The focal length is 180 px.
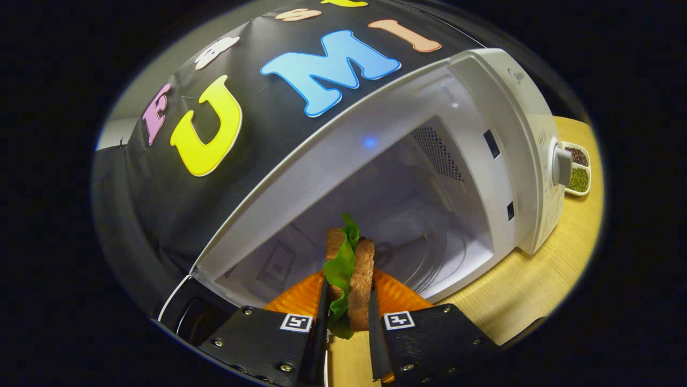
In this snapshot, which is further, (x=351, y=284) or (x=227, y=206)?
(x=227, y=206)

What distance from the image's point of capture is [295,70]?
1.126ft

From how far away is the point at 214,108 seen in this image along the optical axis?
339 mm

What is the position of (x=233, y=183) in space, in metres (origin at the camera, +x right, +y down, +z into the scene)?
(-0.308, -0.042, 0.403)

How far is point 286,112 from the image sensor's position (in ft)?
1.233

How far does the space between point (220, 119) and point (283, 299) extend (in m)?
0.526

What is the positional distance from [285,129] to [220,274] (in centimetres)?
38.9

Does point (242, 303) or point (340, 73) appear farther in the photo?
point (340, 73)

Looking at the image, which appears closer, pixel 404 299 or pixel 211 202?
pixel 404 299

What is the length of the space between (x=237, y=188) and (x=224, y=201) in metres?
0.067

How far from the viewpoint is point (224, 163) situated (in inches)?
15.23

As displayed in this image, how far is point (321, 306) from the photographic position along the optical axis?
0.080 meters

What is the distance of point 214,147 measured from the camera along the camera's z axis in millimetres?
367

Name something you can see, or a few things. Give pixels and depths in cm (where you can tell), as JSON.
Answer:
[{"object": "sandwich", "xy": [352, 269], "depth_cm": 11.1}, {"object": "microwave oven", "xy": [483, 162]}]

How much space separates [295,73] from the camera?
34.6 cm

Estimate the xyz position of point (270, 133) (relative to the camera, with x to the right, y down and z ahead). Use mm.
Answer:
(-190, -186, 385)

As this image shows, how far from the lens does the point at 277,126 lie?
1.258 feet

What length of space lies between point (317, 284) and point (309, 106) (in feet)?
1.418
